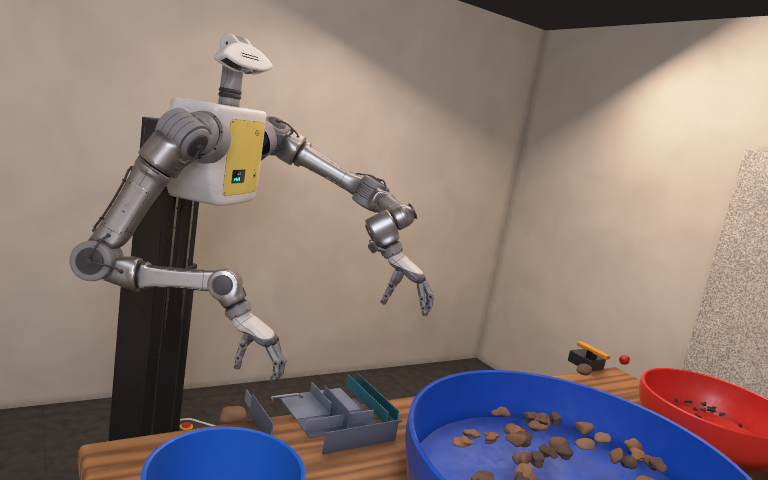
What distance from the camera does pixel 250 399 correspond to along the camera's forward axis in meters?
1.399

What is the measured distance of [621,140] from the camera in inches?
120.05

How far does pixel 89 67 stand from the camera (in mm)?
2295

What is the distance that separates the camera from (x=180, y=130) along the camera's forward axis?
4.534 feet

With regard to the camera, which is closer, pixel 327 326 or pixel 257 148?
pixel 257 148

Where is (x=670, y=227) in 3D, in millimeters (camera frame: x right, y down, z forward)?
(1424, -62, 2805)

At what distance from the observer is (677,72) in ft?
9.189

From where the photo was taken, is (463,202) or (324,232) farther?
(463,202)

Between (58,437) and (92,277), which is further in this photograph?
(58,437)

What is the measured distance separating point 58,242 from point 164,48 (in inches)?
37.09

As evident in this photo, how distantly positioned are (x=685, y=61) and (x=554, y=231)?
1.136 m

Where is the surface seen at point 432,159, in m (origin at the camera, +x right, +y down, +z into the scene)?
(0.285, -0.473, 3.314)

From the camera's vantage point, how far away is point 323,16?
9.030 feet

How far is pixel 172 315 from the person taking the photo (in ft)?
5.914

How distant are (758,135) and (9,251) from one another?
322.7cm

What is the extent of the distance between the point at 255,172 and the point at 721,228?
7.020 ft

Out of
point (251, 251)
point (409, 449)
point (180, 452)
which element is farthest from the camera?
point (251, 251)

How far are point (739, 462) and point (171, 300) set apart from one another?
66.18 inches

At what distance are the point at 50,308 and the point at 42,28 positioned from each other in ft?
3.780

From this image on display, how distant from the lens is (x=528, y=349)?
11.649 feet

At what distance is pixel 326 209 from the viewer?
3030 mm

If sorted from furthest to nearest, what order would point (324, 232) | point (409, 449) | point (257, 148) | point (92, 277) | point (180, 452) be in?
point (324, 232) → point (257, 148) → point (92, 277) → point (409, 449) → point (180, 452)

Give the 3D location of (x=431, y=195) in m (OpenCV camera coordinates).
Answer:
(0.284, -0.266, 3.377)
